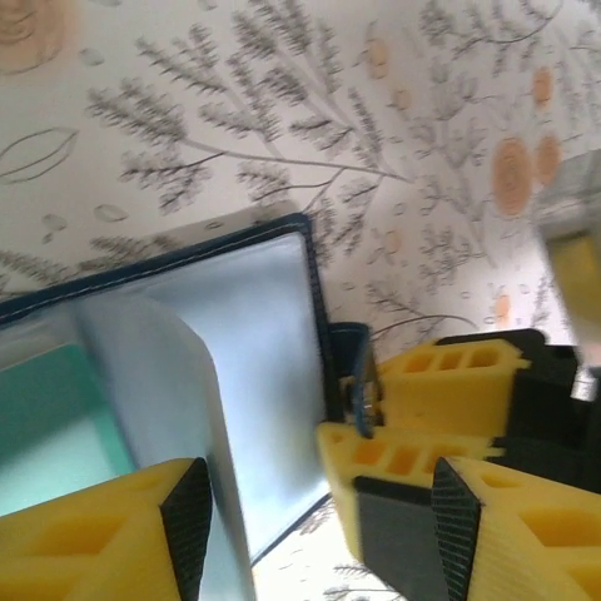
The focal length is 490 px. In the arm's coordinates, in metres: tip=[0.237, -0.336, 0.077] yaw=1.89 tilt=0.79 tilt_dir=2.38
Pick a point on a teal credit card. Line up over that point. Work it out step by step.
Teal credit card: pixel (28, 435)
Going straight down, the gripper lands at: (177, 406)
Offset right in the picture ≈ -0.040 m
Offset up in the picture ≈ 0.005 m, after correcting for the viewing angle (in raw pixels, the point is below the landing spot)
Picture right, in the arm's axes = (cos(yaw), sin(yaw)) = (cos(1.89), sin(1.89)) = (-0.314, 0.949)
Picture up, in the arm's axes = (-sin(yaw), cos(yaw)) = (-0.949, -0.314)
Move = offset right · picture right + offset up · picture up = -0.040 · (-0.314, 0.949) + 0.005 · (-0.949, -0.314) = (0.008, -0.040) m
Goal = tip + move = (0.237, -0.336) + (0.008, -0.040) = (0.245, -0.376) m
Length of the move = √(0.008² + (-0.040)²) = 0.041 m
Lined up already (within 0.02 m)? 0.041 ≥ 0.02, so no
